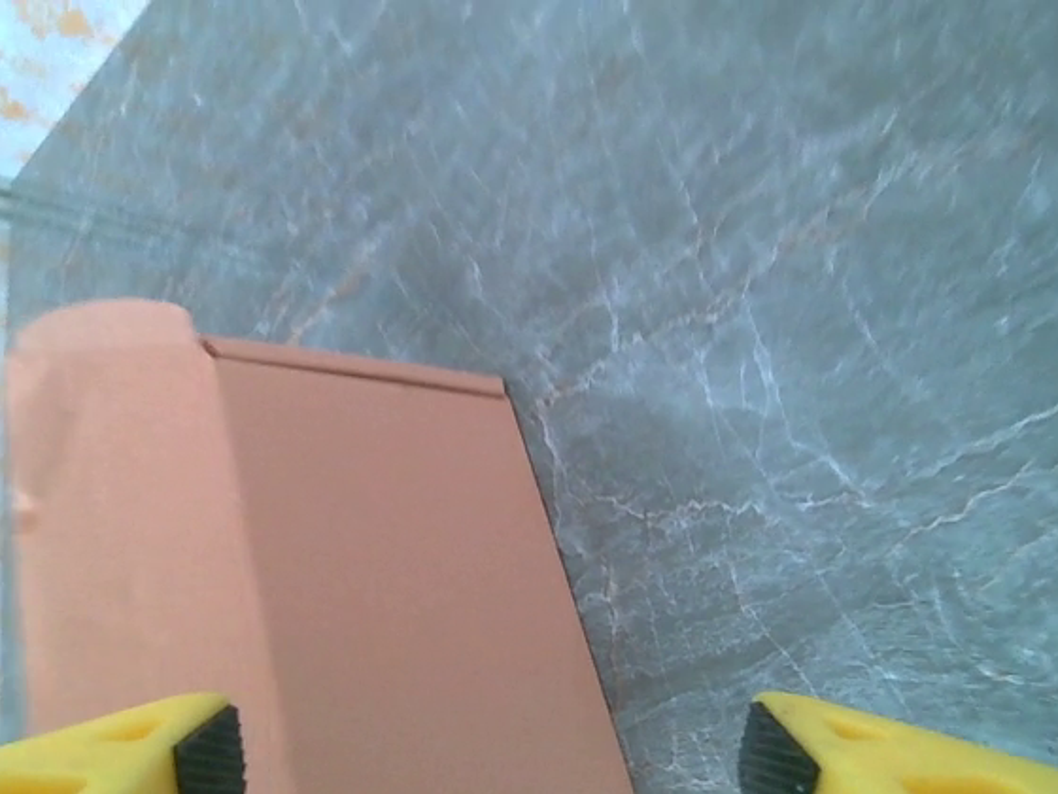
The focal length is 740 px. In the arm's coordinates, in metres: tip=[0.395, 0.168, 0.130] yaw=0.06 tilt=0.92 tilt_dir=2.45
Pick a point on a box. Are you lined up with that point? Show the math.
Box: at (301, 534)
Going straight down, the gripper lands at: (815, 639)
Offset right in the picture ≈ -0.077 m
Offset up in the picture ≈ 0.025 m
Picture right, in the arm's axes = (cos(yaw), sin(yaw)) = (cos(0.06), sin(0.06)) = (0.998, 0.060)
Picture up, in the arm's axes = (-sin(yaw), cos(yaw)) = (-0.060, 0.998)
Move = offset right · picture right + offset up · picture up = -0.077 · (0.998, 0.060) + 0.025 · (-0.060, 0.998) = (-0.078, 0.020) m
New position = tip + move = (0.395, 0.168) + (-0.078, 0.020) = (0.317, 0.188) m
Distance to move = √((-0.078)² + 0.020²) = 0.081 m
Lined up (within 0.02 m)? 0.081 ≥ 0.02, so no
